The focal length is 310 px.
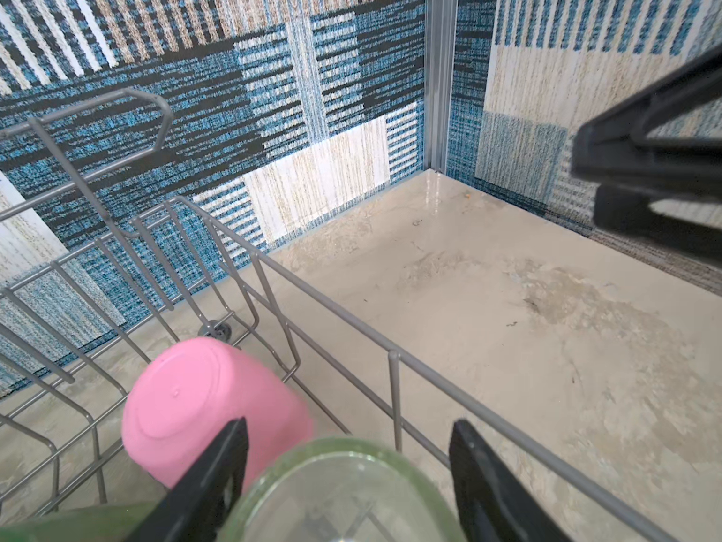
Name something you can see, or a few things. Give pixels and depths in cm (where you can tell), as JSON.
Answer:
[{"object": "dish rack", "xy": [391, 353], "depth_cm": 13.7}, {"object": "green-tinted cup", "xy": [337, 493]}, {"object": "pink cup", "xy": [201, 404], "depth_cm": 14.7}]

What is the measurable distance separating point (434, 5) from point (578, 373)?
19.07 inches

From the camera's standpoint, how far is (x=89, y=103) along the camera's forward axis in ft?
0.61

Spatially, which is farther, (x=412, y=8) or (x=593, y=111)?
(x=412, y=8)

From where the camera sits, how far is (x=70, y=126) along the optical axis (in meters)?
0.29

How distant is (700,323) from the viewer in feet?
1.05

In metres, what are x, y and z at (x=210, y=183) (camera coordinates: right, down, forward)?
(-0.198, -0.107, 0.400)

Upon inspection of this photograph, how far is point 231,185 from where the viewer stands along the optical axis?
1.371ft

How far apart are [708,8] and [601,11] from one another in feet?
0.28

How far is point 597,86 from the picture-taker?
37.7 centimetres

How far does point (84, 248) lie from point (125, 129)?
0.16 m

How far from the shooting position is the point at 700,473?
24.1 centimetres

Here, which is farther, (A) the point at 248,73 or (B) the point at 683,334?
(A) the point at 248,73

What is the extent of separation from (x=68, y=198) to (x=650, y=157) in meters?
0.46

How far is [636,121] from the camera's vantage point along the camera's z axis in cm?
8.5

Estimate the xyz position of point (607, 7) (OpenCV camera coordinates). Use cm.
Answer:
(26.2, -26.2, 33.6)

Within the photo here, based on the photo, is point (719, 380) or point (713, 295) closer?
point (719, 380)

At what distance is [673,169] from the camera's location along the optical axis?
7.6 centimetres
